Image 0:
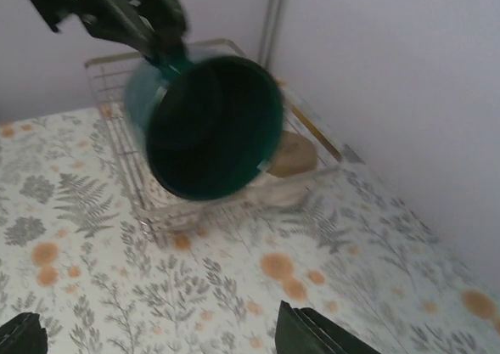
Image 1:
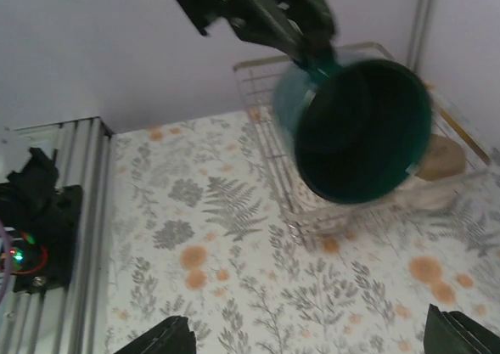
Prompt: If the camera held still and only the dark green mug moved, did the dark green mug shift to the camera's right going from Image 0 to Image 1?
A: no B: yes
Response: B

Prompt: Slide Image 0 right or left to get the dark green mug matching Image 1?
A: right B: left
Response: A

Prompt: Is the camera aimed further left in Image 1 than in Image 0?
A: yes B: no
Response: A

